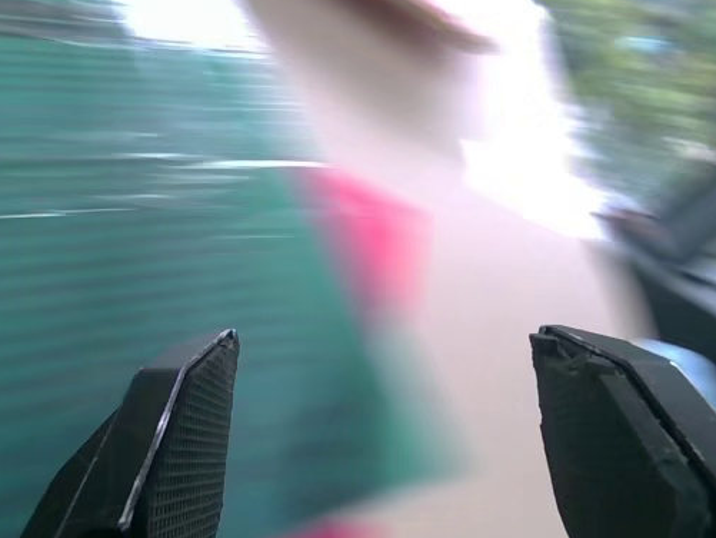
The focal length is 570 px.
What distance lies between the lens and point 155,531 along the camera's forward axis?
0.06 metres

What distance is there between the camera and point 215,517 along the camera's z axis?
84 millimetres

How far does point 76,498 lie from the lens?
0.06 metres

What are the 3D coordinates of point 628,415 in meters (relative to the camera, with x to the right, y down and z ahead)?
(0.033, 0.018, 0.069)

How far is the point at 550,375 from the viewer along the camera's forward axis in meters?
0.09

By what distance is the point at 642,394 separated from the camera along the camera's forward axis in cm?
7.2

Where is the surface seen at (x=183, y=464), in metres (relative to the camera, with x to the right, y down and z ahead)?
(-0.022, 0.025, 0.070)

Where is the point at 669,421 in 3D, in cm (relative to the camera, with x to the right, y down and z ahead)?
(3.6, 1.8, 6.6)

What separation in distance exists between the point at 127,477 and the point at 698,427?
0.06 m

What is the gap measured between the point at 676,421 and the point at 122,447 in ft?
0.21

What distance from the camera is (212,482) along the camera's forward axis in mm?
82

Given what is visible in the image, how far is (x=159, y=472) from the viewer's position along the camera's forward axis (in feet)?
0.21

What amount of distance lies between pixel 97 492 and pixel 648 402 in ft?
0.21

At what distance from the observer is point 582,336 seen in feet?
0.29

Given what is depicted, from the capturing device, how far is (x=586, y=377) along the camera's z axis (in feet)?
0.26
